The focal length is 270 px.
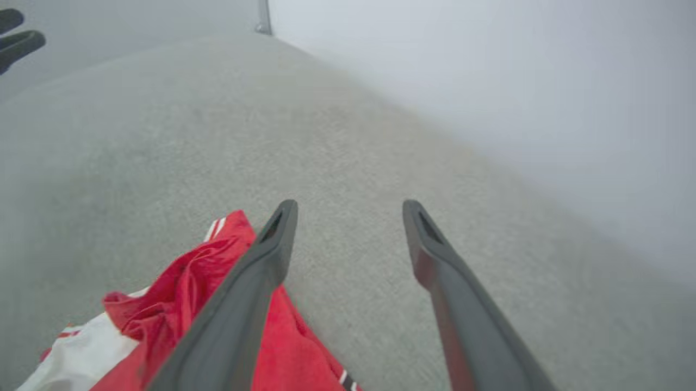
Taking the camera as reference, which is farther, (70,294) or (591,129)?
(591,129)

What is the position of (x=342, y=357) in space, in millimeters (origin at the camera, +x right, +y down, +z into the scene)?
(-2, 113, 179)

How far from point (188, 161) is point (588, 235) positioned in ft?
1.457

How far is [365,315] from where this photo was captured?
0.648 feet

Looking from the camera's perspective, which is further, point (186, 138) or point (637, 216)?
point (637, 216)

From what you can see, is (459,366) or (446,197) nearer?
(459,366)

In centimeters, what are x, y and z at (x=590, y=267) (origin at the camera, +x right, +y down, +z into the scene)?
(23.8, 7.4, 24.9)

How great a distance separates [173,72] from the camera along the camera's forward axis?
41.0cm

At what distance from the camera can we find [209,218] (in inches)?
9.50

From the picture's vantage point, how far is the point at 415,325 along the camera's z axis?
7.69 inches

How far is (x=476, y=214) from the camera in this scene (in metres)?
0.275

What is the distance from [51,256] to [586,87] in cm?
65.3

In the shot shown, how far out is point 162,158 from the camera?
0.284 meters

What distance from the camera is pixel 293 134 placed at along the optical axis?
33.0 centimetres

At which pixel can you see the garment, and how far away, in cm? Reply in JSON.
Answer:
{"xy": [184, 293], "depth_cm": 16.2}

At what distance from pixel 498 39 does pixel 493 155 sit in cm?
20.2

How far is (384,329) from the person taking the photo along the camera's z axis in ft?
0.630
